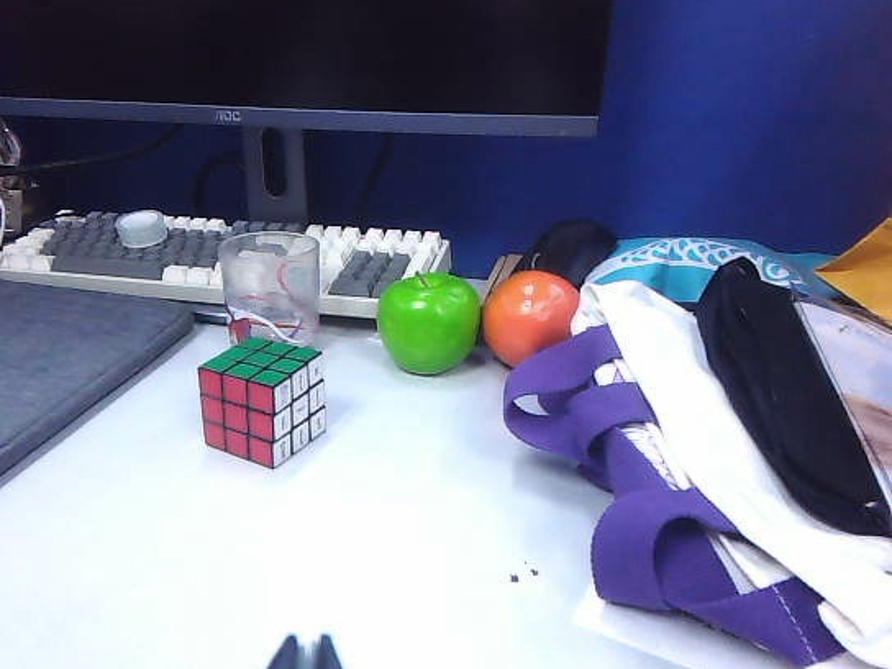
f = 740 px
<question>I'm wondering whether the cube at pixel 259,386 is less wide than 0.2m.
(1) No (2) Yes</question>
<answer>2</answer>
